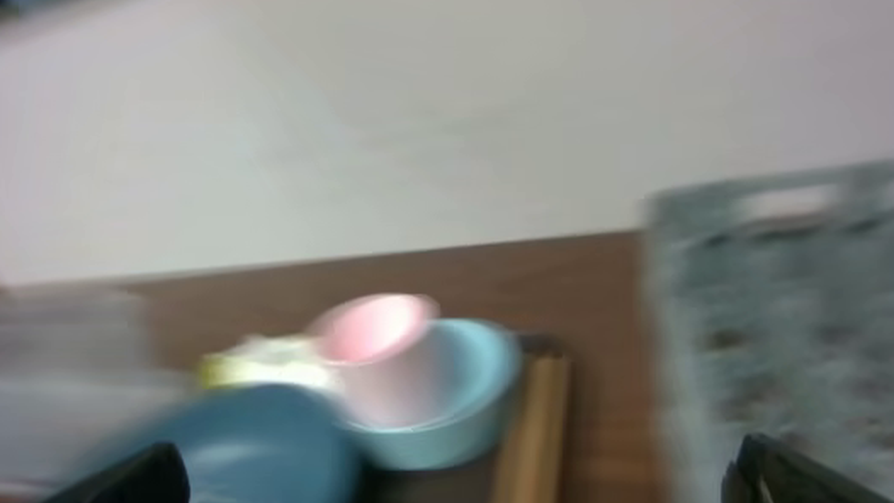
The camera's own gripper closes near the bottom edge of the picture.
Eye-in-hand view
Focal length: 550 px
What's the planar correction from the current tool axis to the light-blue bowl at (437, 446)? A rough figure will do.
1 centimeter left, then 16 centimeters down
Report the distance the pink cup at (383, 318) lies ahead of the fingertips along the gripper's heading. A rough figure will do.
roughly 25 centimeters
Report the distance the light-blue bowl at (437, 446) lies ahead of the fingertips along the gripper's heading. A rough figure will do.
roughly 19 centimeters
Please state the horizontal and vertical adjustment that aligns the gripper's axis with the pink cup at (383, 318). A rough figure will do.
5 centimeters left, 10 centimeters down
